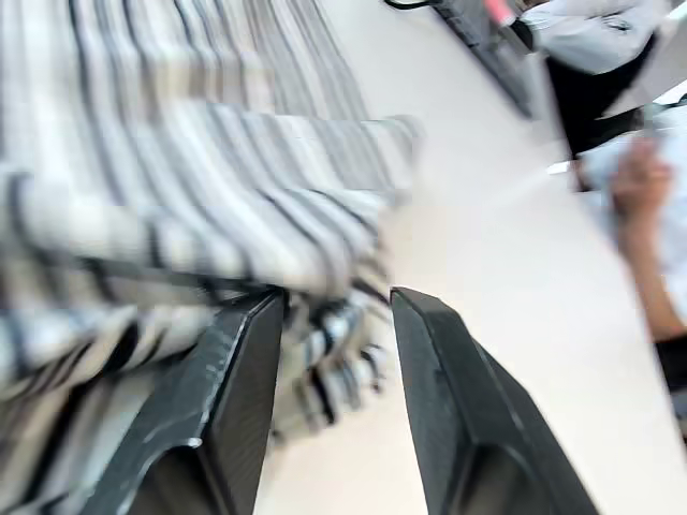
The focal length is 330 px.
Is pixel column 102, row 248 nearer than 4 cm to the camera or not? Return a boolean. false
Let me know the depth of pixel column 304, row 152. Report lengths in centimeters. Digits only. 14.4
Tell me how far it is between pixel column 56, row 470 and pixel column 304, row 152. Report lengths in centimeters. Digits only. 13.1
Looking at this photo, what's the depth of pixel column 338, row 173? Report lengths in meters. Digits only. 0.149
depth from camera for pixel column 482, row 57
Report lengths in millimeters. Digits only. 427
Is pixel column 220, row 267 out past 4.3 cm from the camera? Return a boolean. true
